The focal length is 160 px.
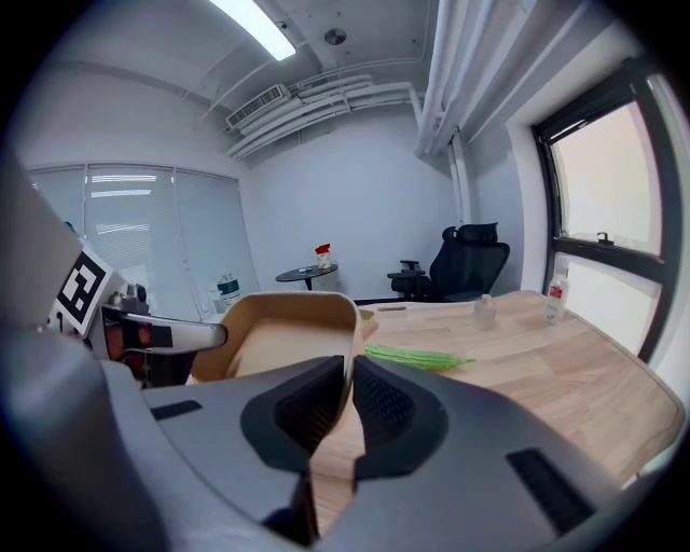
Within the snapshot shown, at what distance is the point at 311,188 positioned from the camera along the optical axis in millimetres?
2138

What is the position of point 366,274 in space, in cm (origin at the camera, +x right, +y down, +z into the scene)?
(25.4, -2.3, 222.4)

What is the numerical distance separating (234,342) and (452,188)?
2352mm

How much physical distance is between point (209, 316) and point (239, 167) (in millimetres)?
2389

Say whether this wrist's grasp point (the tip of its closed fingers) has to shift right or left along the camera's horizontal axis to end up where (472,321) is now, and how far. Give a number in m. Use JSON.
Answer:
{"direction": "right", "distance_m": 0.410}

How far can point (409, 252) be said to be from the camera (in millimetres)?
1989

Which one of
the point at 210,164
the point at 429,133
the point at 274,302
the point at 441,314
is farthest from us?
the point at 210,164

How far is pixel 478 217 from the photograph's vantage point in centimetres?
141.2

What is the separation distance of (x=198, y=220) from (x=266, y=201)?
1.068 meters

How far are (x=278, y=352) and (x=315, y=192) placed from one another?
238.4 cm

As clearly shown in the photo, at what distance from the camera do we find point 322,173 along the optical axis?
2.051 m

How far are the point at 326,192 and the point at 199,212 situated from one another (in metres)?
1.752

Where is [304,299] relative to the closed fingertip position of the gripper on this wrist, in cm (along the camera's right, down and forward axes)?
(-3.7, -2.9, 5.7)

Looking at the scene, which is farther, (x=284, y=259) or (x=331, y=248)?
(x=284, y=259)

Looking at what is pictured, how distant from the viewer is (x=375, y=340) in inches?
18.41

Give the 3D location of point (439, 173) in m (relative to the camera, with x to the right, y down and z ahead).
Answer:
(1.129, -1.270, 1.656)

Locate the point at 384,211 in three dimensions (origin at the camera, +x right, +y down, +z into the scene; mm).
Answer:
(468, -818, 1967)

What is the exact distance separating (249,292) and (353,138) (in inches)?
110.09

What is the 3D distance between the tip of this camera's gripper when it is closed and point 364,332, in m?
0.398

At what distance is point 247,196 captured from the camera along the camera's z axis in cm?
237.9

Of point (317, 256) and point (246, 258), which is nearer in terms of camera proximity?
point (317, 256)

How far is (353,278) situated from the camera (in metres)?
2.288

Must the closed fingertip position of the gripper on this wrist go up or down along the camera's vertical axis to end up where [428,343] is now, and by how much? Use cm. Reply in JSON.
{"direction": "down", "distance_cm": 13.2}

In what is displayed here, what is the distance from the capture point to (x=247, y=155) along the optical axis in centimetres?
223.6

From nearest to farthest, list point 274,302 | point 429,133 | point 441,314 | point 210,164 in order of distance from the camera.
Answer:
point 274,302, point 441,314, point 429,133, point 210,164

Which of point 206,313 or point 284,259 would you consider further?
point 284,259

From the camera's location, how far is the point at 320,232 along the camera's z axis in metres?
2.244
